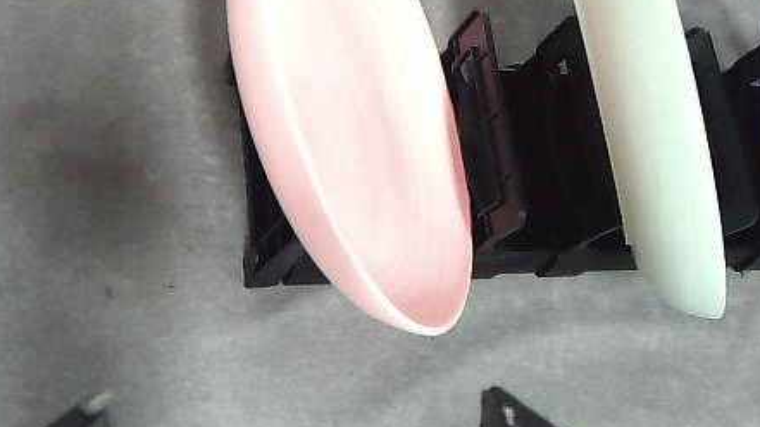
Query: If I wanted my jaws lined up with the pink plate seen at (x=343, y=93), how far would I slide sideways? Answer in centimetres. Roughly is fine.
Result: Right: 2 cm
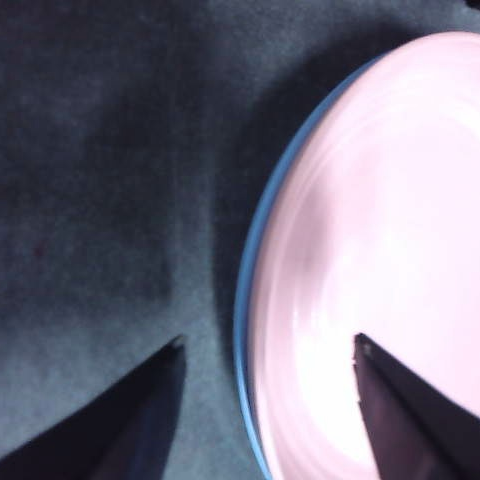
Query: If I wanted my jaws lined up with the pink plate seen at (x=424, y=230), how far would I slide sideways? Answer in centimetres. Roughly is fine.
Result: Right: 6 cm
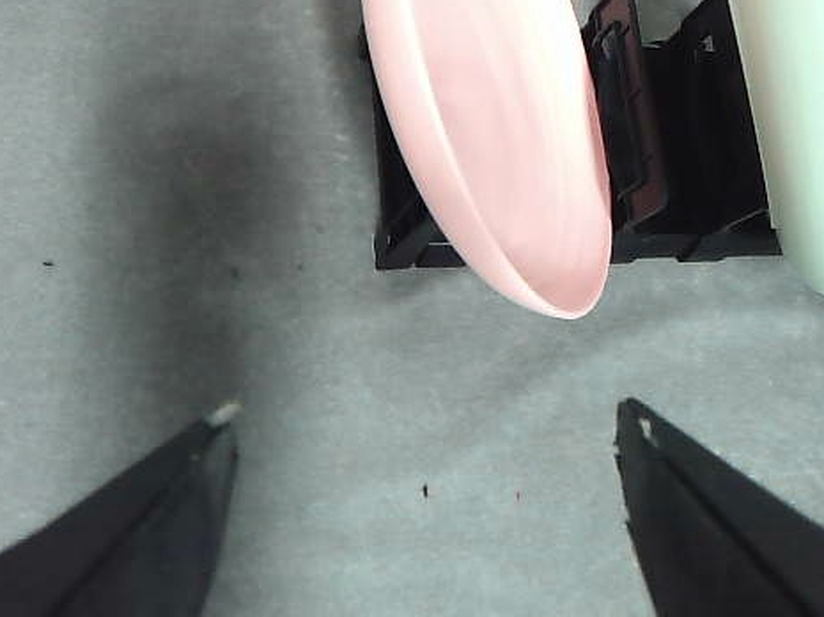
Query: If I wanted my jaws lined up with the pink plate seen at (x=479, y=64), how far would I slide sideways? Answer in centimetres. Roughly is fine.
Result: Right: 2 cm
